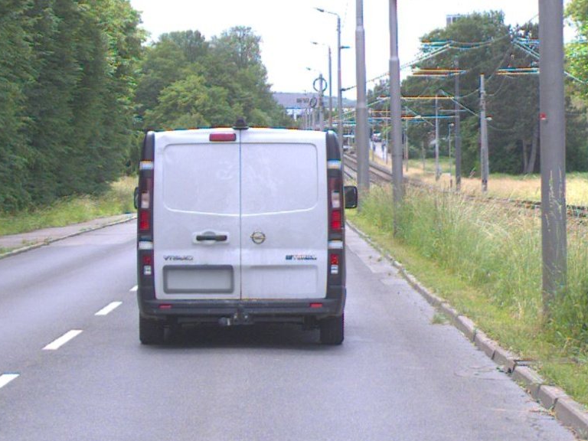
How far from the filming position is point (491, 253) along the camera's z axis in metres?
34.3

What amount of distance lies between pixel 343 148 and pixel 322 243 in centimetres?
83

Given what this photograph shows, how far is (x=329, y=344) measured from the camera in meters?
22.9

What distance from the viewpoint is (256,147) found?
22.3 m

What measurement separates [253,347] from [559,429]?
7.20 m

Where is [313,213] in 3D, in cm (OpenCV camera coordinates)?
(17, -6, 2223)

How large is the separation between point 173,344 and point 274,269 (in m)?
1.22

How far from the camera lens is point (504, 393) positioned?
59.1ft

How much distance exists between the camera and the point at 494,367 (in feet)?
67.3

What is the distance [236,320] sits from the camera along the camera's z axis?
22.1 metres

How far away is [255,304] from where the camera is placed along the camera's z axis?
22083 mm

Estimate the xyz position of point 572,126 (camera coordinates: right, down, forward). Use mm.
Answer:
(2424, -814, 22844)

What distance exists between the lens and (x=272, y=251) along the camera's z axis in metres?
22.2

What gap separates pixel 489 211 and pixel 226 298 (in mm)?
14036

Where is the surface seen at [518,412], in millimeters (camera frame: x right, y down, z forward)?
(1412, 1199, 16472)

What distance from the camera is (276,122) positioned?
2263cm
